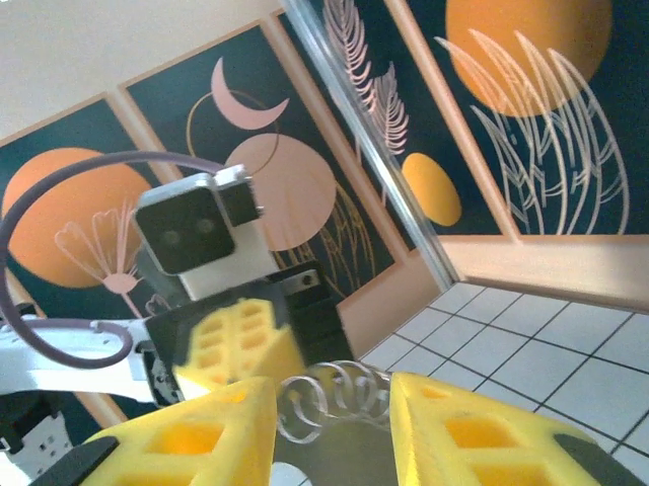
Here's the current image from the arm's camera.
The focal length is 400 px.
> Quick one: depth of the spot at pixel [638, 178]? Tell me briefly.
Estimated at 48.1 centimeters.
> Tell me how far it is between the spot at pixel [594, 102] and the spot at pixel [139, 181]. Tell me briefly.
Estimated: 75.2 centimeters.
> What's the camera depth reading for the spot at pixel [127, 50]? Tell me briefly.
It's about 76.4 centimeters away.
